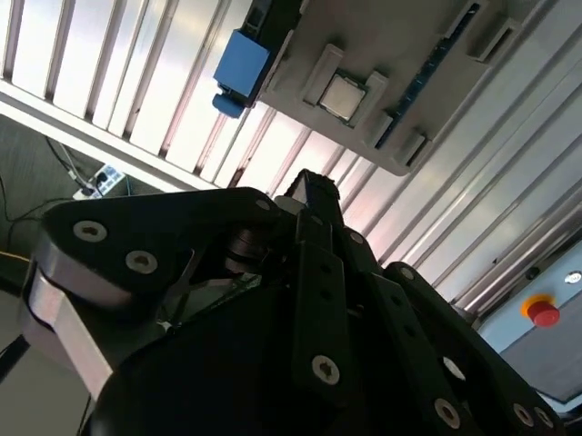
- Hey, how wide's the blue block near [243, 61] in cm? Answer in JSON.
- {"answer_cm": 2.0}
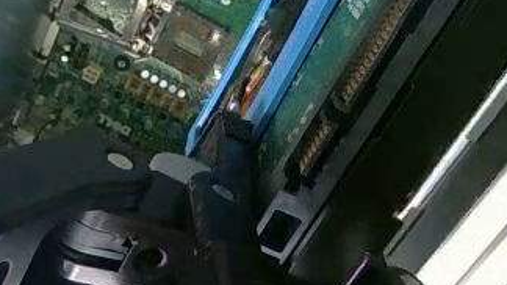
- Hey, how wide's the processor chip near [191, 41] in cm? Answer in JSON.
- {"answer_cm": 4.3}
